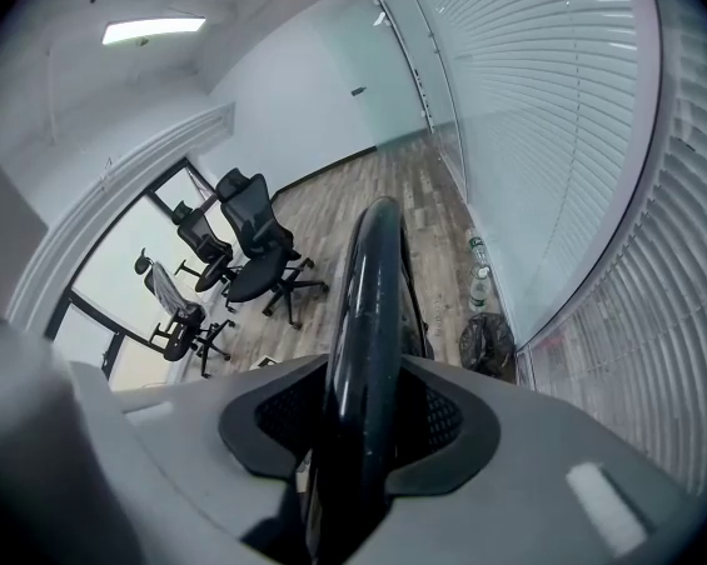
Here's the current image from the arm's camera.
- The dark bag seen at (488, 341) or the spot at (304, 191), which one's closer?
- The dark bag seen at (488, 341)
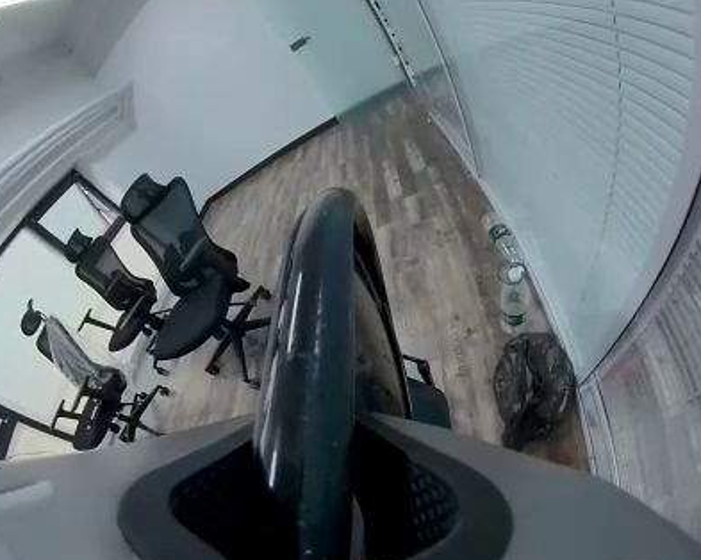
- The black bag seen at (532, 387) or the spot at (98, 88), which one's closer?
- The black bag seen at (532, 387)
